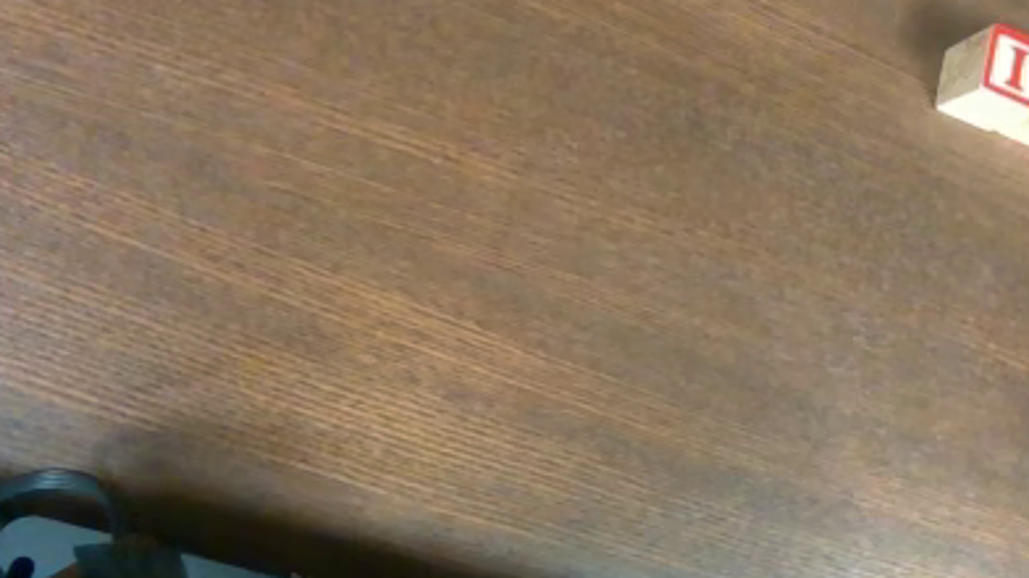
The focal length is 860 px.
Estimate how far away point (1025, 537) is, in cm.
36.3
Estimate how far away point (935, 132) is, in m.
0.37
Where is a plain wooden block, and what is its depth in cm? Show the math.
Position in the image: (996, 64)
Opposite edges: (984, 128), (1002, 27)
Size in pixels = √((1002 - 984)² + (128 - 27)²) = 103 px
Actual size ≈ 4.3 cm
Depth = focal length · actual size / size in pixels = 860 · 4.3 / 103 = 35.9 cm
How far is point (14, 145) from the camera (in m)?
0.27
